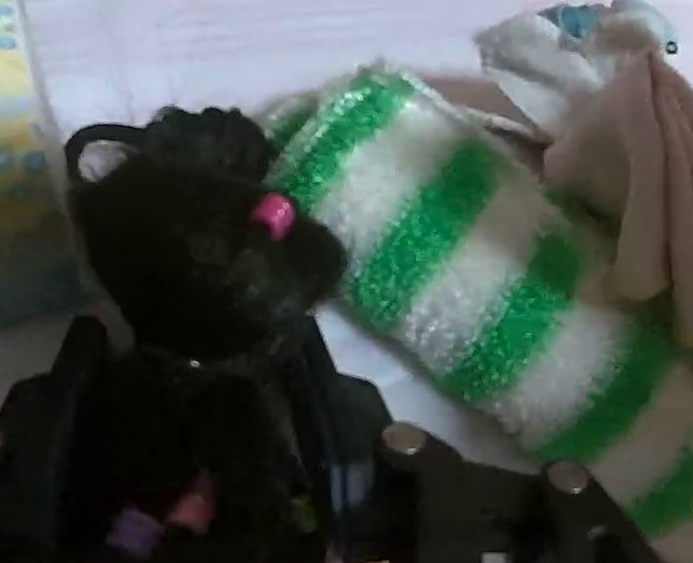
Looking at this photo, what's the depth of the point at 168,236, in cm? Leave out the unit.
9.1
Which lies at a shorter distance from the camera: the point at 490,41 or the point at 35,300?
point at 35,300
Quick one: depth of the point at 262,458, in cm? Leave out the unit.
9.3
How far does the camera sit from the point at 468,406, in cm? Leave out the unit.
13.5
I'd like the distance from the camera to the point at 291,217. Give it in cm. Leave out the unit.
9.9
What distance is the point at 57,400 from the camera at, in cm? Leave out the unit.
8.3
